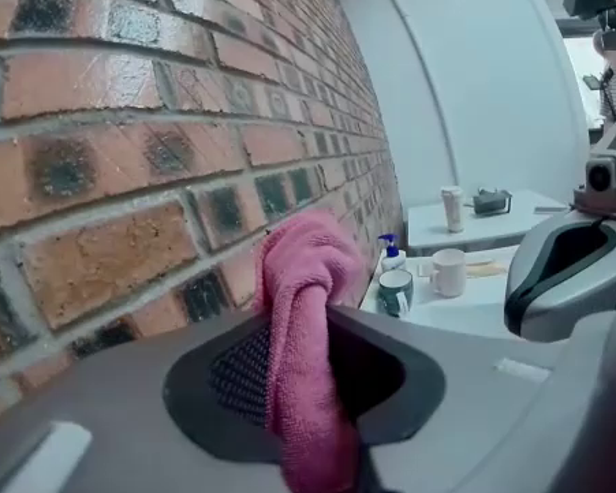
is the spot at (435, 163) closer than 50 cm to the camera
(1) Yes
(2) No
(2)
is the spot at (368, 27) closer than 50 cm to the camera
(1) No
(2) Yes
(1)
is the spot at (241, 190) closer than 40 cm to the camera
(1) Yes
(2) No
(1)
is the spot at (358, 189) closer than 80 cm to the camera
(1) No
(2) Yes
(2)
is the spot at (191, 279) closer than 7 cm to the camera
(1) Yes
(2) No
(2)
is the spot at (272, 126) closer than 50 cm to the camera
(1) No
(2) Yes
(2)
